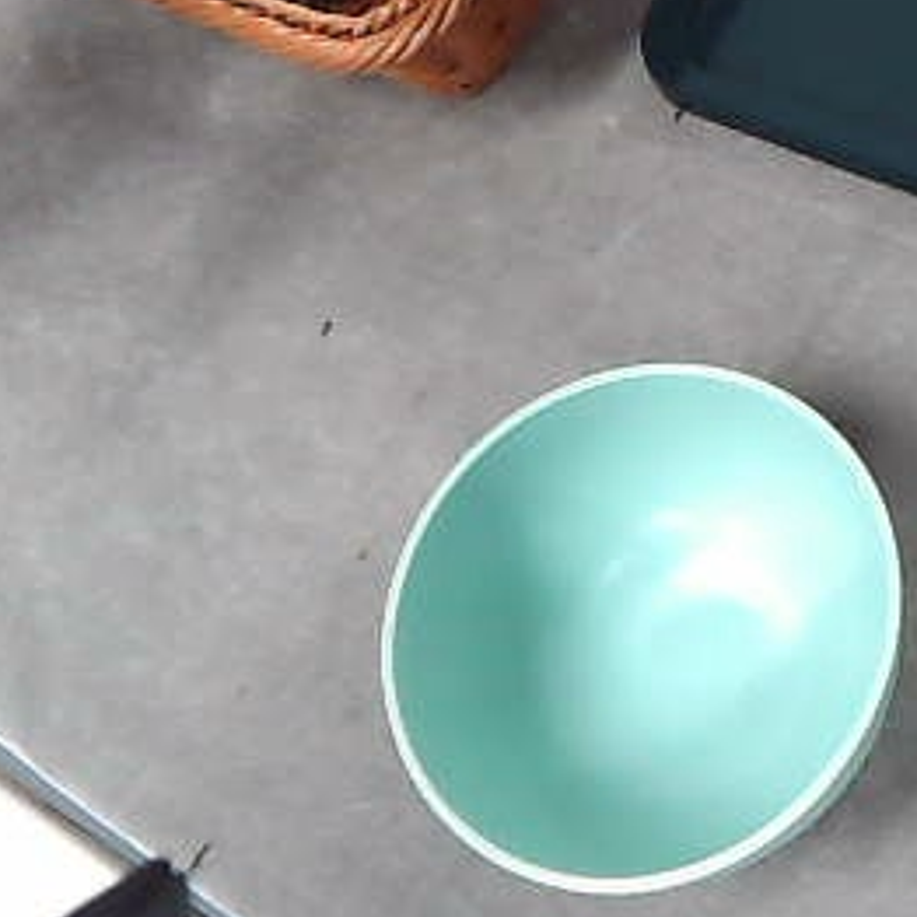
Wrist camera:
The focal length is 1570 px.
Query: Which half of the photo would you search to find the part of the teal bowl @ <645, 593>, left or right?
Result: Right
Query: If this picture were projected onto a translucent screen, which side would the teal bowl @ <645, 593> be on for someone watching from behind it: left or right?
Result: Left
